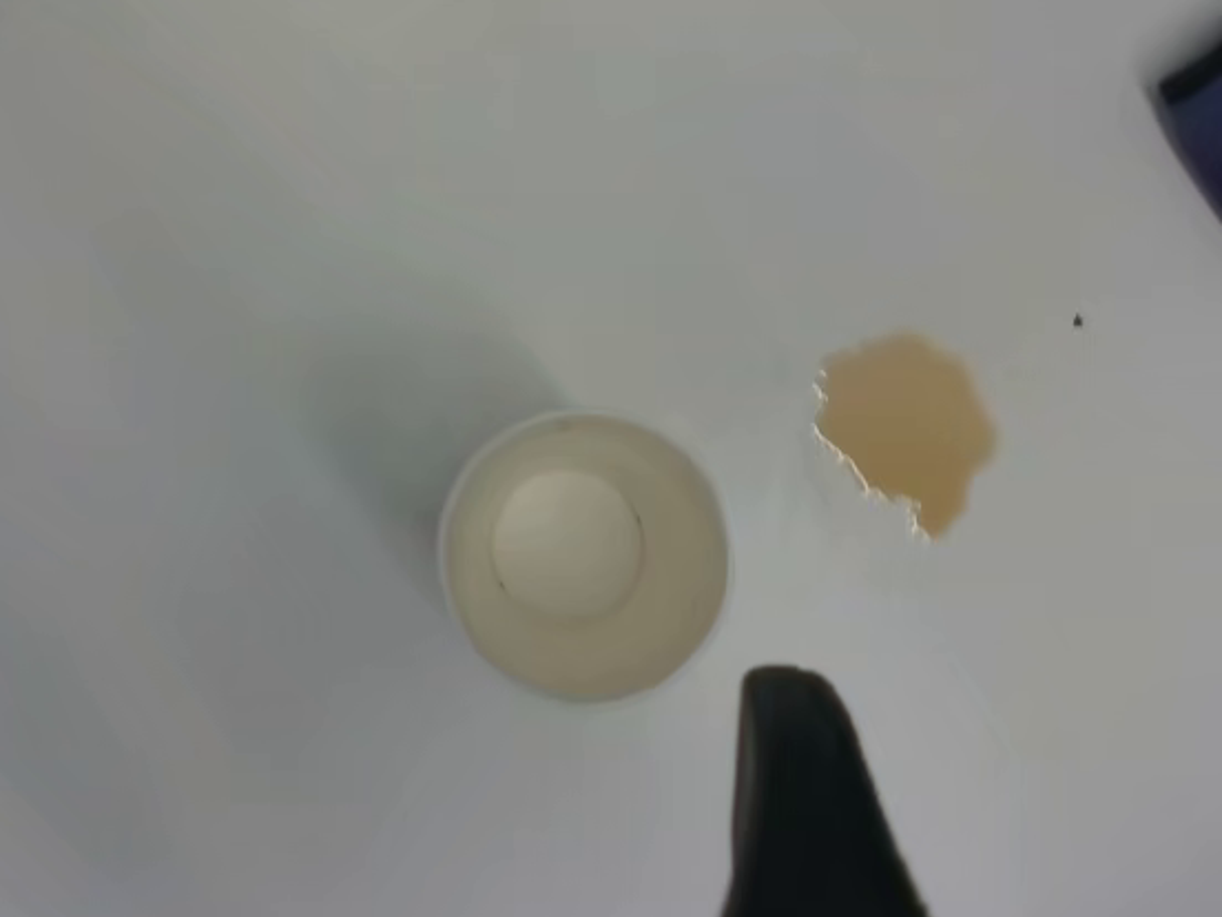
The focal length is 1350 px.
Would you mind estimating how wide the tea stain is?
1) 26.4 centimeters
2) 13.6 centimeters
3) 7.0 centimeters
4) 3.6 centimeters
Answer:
3
